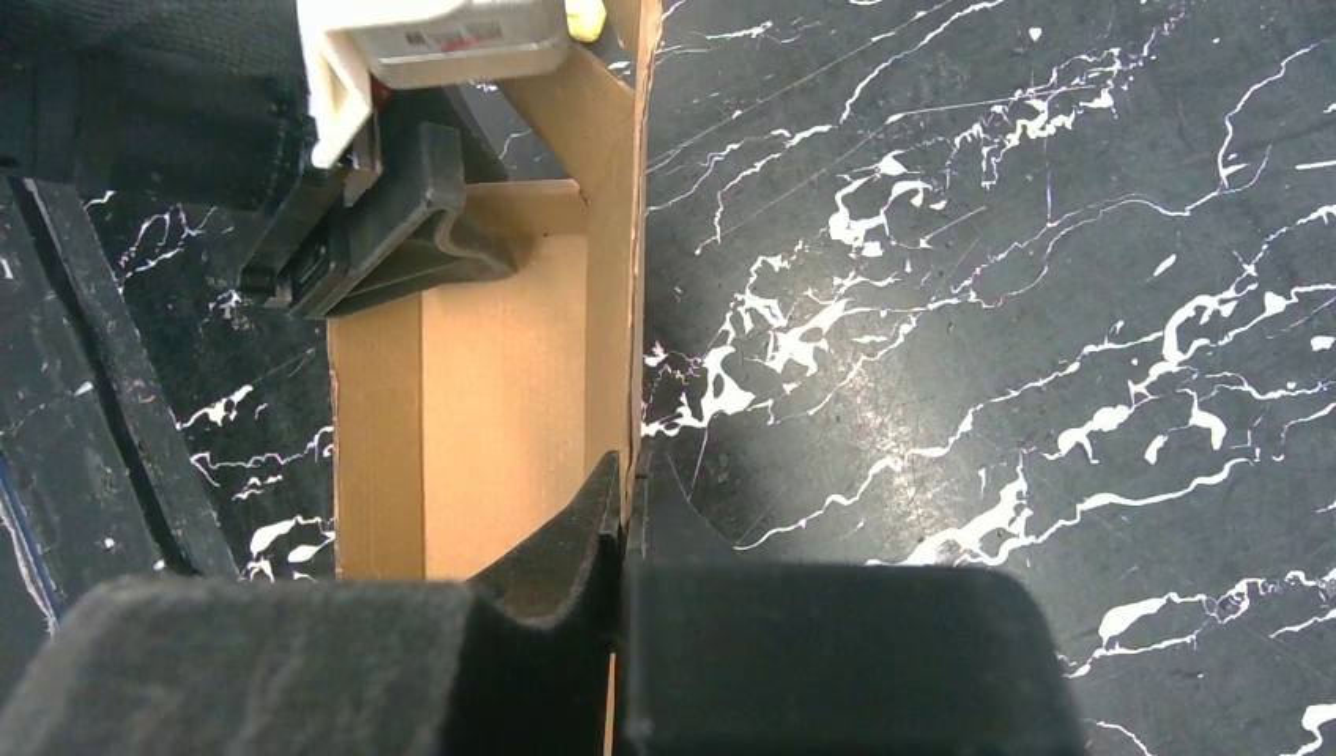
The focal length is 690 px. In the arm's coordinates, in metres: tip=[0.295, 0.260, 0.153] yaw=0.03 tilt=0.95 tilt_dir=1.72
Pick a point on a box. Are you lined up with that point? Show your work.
Box: pixel (484, 370)
Spot straight below the gripper: (699, 450)
Offset right in the picture ~ -0.089 m
Offset up in the picture ~ 0.034 m
Picture right, in the arm's axes = (cos(yaw), sin(yaw)) = (cos(0.03), sin(0.03)) = (1.000, 0.030)
Picture up, in the arm's axes = (-sin(yaw), cos(yaw)) = (-0.030, 1.000)
Move = offset right * picture right + offset up * picture up = -0.089 * (1.000, 0.030) + 0.034 * (-0.030, 1.000) = (-0.090, 0.031) m
Goal = tip + move = (0.295, 0.260) + (-0.090, 0.031) = (0.205, 0.291) m
Distance to move = sqrt((-0.090)**2 + 0.031**2) = 0.095 m
Lined up (within 0.02 m)? 0.095 >= 0.02, so no
